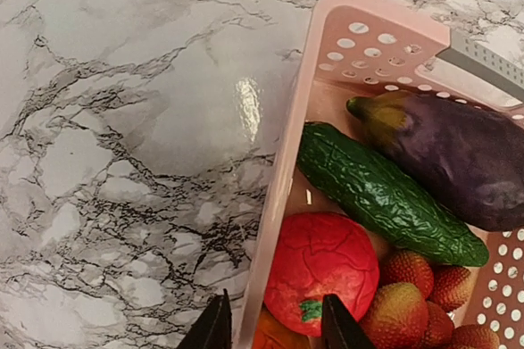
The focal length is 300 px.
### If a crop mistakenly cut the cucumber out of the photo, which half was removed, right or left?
right

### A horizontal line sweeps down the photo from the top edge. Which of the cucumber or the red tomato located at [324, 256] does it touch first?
the cucumber

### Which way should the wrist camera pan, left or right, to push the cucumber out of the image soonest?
left

